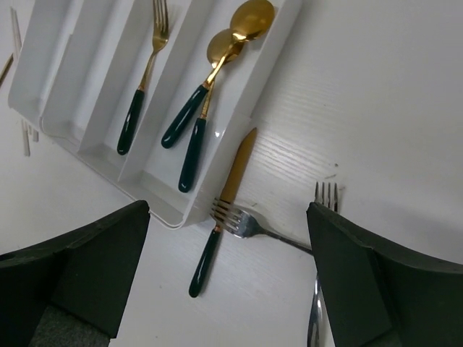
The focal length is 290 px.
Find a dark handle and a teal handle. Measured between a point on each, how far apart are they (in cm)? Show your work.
Dark handle: pixel (185, 115), depth ≈ 30.8 cm
Teal handle: pixel (193, 152), depth ≈ 30.3 cm
Gap in the image plane ≈ 4.2 cm
Depth gap = 30.8 - 30.3 = 0.5 cm
Distance = sqrt(gap in the image plane^2 + depth gap^2) = sqrt(4.2^2 + 0.5^2) = 4.2 cm
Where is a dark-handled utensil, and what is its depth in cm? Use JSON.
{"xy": [235, 176], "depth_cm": 29.8}
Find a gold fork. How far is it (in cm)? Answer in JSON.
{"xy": [160, 34], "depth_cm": 34.0}
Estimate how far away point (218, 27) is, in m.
0.31
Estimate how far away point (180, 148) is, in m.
0.33
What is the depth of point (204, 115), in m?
0.30
